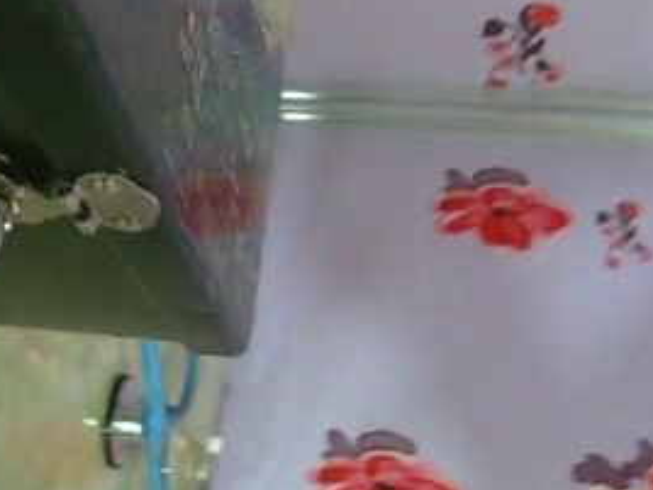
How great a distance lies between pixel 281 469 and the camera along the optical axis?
2.598 feet

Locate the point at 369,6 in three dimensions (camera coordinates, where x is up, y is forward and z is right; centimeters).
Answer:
(20.5, 85.6, 3.4)

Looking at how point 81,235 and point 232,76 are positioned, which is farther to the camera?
point 232,76

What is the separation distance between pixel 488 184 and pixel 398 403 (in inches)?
9.13

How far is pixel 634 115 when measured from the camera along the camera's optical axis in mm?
941

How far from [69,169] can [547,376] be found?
73.3cm

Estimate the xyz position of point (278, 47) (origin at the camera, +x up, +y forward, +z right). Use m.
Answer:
(0.056, 0.279, -0.014)

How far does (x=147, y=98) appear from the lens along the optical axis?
14.1 centimetres

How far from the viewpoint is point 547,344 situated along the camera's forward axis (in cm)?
84.7

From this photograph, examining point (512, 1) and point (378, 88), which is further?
point (378, 88)

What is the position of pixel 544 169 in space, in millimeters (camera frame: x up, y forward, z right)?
(68, 931, 196)

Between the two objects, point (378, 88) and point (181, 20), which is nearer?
point (181, 20)

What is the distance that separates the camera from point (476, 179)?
3.041 ft

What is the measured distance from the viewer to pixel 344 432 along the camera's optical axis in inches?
31.79

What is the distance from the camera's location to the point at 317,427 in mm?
810

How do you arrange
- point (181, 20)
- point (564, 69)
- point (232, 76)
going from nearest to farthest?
1. point (181, 20)
2. point (232, 76)
3. point (564, 69)

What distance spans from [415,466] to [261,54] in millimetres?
601

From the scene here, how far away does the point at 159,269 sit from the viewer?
18.8 cm

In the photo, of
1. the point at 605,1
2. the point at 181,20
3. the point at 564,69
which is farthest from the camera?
the point at 564,69

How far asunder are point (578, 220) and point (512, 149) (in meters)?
0.09

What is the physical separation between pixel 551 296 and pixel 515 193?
10.6 centimetres

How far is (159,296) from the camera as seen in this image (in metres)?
0.21

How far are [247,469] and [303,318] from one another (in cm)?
14.6
